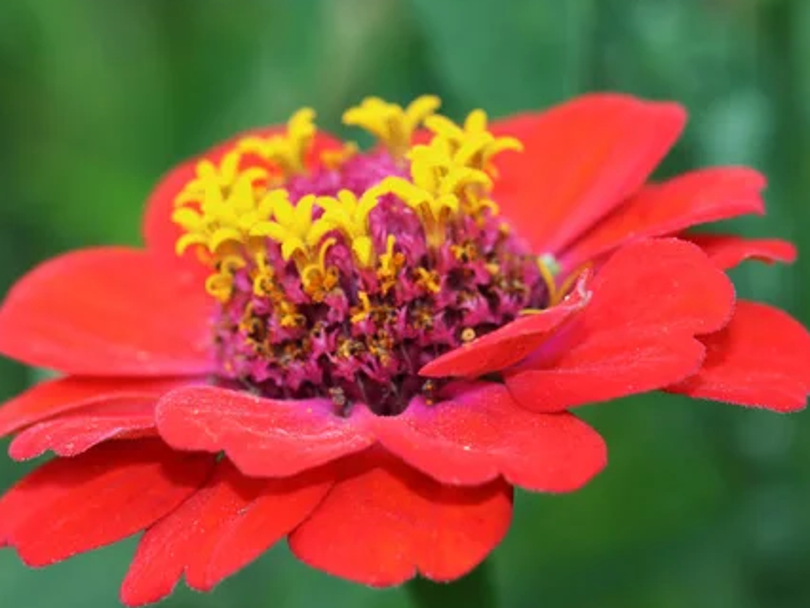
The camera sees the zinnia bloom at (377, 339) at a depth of 0.133 metres.
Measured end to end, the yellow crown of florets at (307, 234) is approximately 0.024 metres.
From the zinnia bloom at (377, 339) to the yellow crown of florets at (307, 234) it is 0.008 metres.
